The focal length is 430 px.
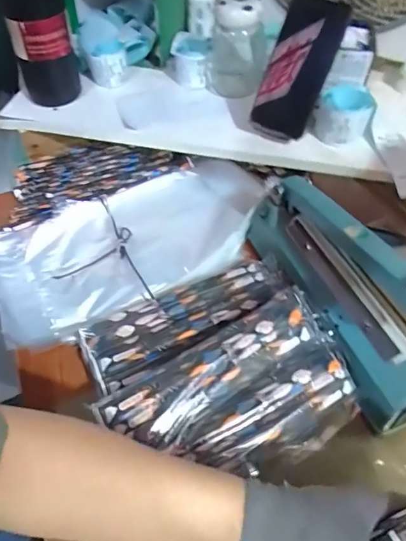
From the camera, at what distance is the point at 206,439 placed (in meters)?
0.421

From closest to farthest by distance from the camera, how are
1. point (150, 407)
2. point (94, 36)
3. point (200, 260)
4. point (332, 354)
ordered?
point (150, 407), point (332, 354), point (200, 260), point (94, 36)

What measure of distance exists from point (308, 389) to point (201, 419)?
11.2 centimetres

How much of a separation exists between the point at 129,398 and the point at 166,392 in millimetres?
37

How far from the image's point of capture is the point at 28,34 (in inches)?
21.42

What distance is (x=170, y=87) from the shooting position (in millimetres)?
677

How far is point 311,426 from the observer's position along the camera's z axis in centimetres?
44.0

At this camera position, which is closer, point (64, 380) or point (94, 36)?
point (64, 380)

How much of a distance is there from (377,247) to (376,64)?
413 millimetres

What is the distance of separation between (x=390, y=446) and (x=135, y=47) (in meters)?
0.666

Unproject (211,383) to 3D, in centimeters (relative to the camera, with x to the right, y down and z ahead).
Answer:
(0.8, 11.3, 44.6)

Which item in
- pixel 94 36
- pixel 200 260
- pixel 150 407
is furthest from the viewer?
pixel 94 36

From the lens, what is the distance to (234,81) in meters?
0.686

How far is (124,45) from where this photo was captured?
2.207 feet

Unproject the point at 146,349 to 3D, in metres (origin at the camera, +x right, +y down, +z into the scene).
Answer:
(-0.064, 0.088, 0.489)

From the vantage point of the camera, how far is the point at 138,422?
0.427 metres

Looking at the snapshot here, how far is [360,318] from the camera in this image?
48.6cm

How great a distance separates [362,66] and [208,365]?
0.449 metres

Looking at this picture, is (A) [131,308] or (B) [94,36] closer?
(A) [131,308]

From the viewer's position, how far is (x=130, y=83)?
2.178ft

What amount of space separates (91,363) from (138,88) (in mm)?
434

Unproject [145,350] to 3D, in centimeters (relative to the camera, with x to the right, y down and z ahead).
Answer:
(-6.4, 8.9, 48.9)
